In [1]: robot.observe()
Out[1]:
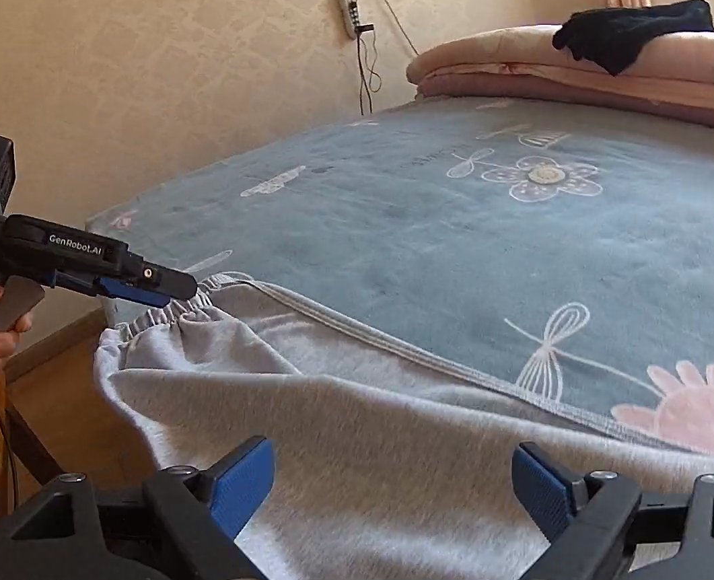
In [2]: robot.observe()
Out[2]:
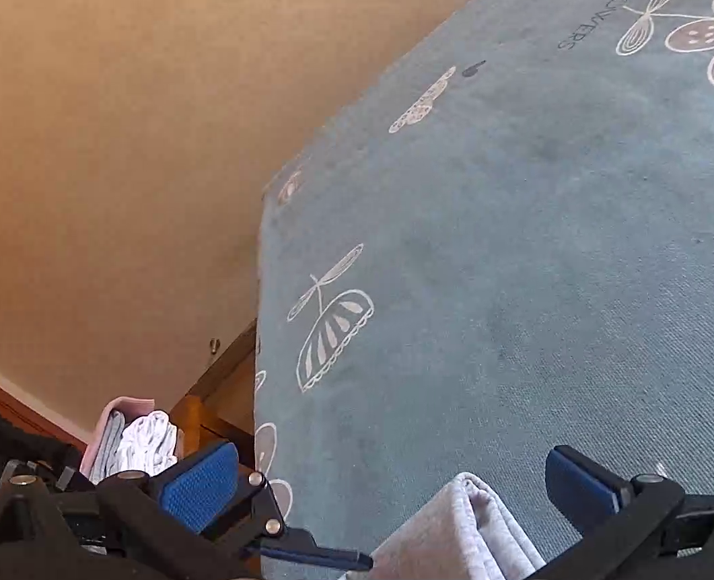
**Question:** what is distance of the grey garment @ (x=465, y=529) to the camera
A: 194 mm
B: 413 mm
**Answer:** A

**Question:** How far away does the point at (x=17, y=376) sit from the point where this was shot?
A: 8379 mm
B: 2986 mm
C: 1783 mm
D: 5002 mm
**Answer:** C

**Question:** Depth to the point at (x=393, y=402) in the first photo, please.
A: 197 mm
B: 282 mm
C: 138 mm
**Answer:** B

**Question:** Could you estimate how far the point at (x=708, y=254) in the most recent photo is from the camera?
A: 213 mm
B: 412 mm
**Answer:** A

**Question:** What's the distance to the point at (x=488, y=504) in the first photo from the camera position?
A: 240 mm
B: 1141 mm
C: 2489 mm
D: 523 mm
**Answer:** A

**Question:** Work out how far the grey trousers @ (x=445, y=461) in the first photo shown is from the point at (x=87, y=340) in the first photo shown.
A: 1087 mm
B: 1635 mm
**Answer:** B

